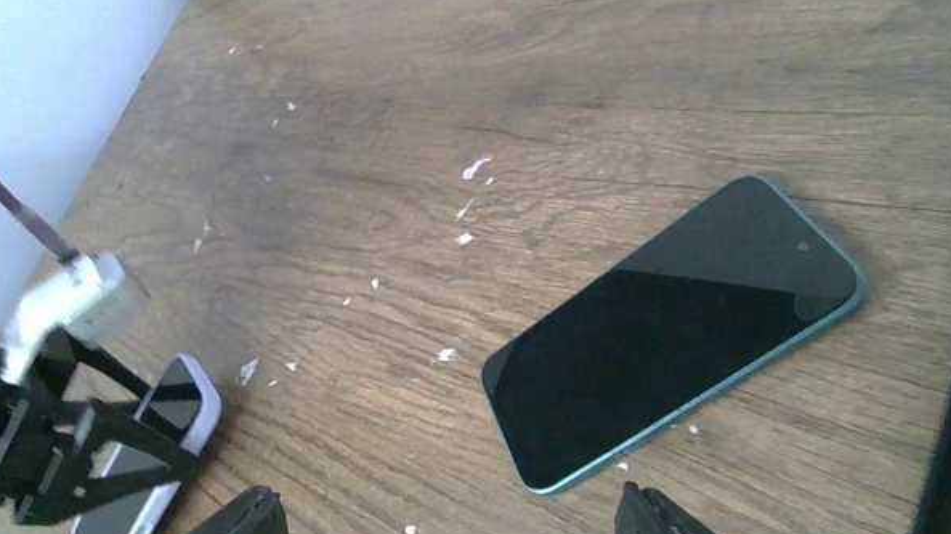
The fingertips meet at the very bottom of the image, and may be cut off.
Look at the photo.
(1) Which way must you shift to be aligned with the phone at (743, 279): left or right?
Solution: right
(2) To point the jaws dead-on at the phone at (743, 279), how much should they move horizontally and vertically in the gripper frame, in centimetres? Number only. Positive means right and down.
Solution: [11.0, 2.2]
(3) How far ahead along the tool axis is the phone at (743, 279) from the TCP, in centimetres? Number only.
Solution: 14.7
